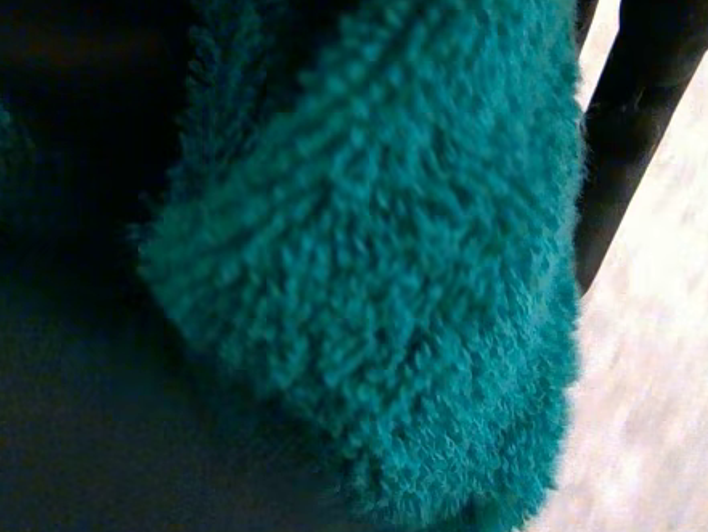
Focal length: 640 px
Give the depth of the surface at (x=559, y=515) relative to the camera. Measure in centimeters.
Around 50.3cm.

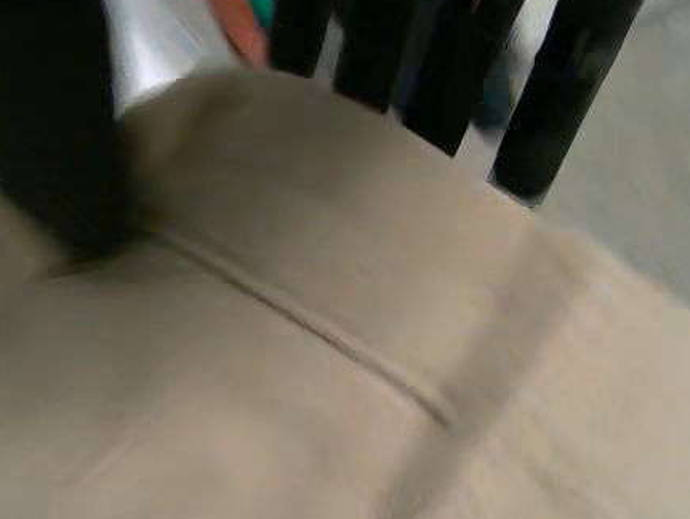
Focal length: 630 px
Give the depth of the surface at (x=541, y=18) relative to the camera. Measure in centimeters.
Around 85.6cm.

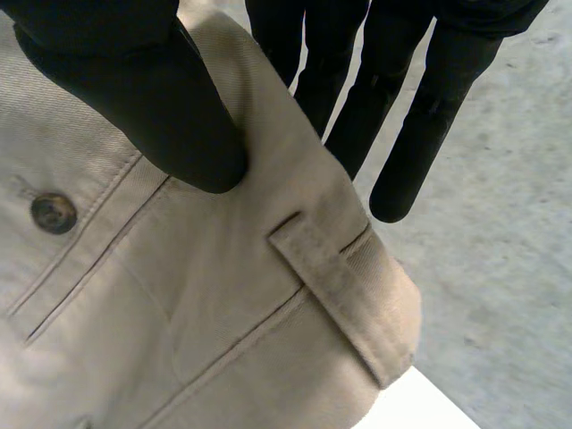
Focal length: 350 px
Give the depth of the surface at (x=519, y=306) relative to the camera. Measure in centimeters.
Around 58.5cm.

